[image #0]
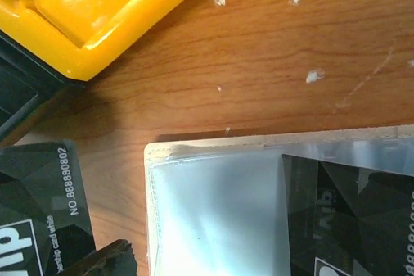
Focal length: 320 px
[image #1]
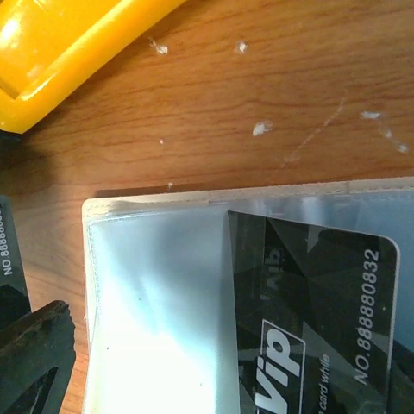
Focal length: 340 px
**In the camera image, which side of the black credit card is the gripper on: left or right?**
Left

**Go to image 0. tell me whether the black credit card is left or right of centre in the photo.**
Right

